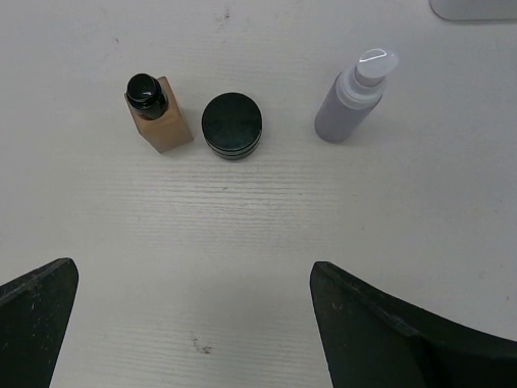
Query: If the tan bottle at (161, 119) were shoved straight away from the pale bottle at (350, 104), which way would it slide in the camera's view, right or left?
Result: left
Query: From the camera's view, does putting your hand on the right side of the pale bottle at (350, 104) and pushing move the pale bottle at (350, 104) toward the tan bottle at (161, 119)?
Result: yes
